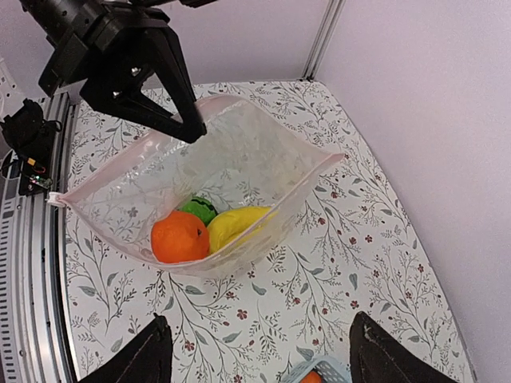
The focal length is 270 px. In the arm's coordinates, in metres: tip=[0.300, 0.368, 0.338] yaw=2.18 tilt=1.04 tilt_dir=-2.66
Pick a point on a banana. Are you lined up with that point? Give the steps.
Banana: pixel (235, 225)
Going straight down, the gripper lands at: (216, 345)
Offset right in the image ≈ 0.017 m
Offset up in the image ≈ 0.160 m
Image right, in the arm's axes = (cos(yaw), sin(yaw)) = (cos(2.18), sin(2.18)) = (-0.572, 0.820)
Image up, in the arm's axes = (-sin(yaw), cos(yaw)) = (-0.820, -0.572)
Move = offset right * image right + offset up * image up = 0.017 * (-0.572, 0.820) + 0.160 * (-0.820, -0.572) = (-0.141, -0.078) m
New position = tip + move = (0.300, 0.368) + (-0.141, -0.078) = (0.159, 0.290) m
Length of the move = sqrt((-0.141)^2 + (-0.078)^2) = 0.161 m
Lined up (within 0.02 m)? 0.161 >= 0.02, so no
